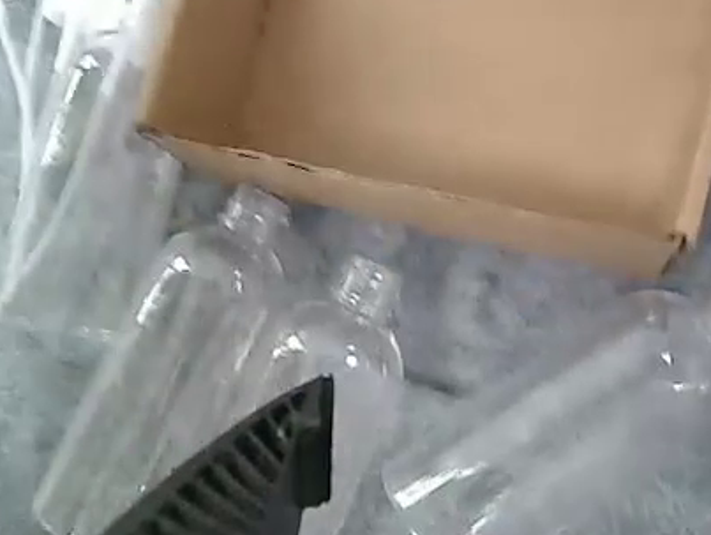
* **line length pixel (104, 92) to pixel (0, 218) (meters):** 0.06
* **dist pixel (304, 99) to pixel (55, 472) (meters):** 0.15
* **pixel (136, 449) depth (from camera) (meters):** 0.27
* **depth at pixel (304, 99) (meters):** 0.29
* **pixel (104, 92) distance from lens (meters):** 0.31
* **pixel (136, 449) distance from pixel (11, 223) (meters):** 0.10
